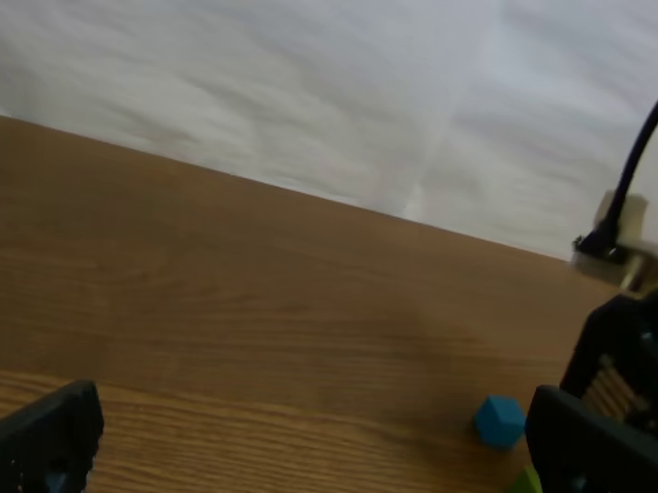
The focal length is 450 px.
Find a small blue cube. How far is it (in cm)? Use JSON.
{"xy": [499, 418], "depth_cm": 33.5}
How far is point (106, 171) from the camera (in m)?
0.52
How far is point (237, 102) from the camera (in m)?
0.57
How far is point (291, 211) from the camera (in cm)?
58.2
